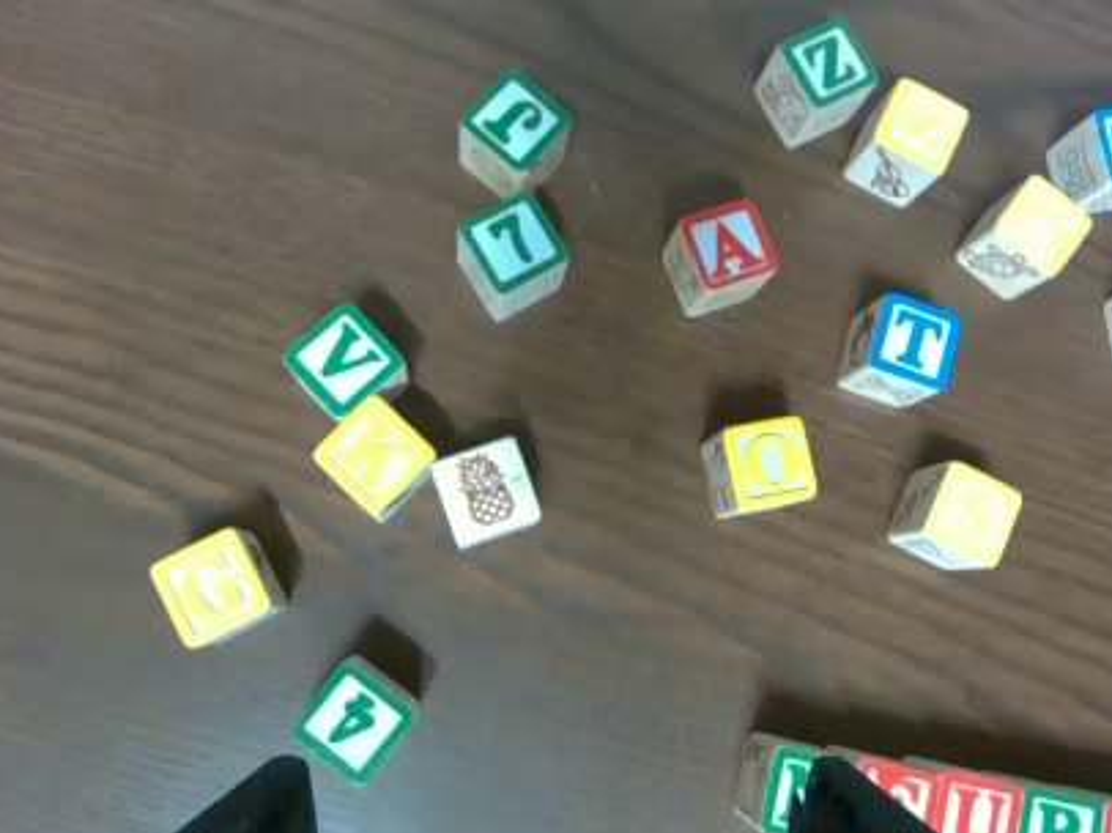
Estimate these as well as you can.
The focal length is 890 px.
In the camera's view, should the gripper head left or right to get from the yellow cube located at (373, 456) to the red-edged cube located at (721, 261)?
Right
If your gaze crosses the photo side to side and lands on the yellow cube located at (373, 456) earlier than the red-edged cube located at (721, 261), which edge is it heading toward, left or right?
Right
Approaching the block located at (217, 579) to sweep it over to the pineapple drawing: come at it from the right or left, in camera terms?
Left
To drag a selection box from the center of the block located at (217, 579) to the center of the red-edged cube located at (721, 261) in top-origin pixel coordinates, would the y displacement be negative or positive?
Negative
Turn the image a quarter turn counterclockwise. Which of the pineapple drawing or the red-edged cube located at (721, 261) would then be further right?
The pineapple drawing
